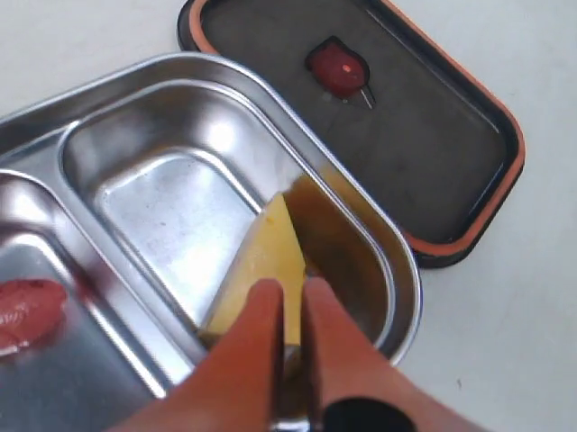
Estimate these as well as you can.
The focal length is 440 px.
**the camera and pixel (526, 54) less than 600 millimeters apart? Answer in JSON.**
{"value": true}

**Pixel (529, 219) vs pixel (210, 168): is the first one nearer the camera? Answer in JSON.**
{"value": false}

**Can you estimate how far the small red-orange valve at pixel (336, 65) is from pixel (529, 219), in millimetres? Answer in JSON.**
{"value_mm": 159}

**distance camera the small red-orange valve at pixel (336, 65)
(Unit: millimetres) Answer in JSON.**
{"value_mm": 274}

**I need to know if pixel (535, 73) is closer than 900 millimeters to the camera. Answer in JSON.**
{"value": true}

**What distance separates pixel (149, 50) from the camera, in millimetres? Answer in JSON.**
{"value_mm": 250}

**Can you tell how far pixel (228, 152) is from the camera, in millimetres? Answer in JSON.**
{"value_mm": 216}

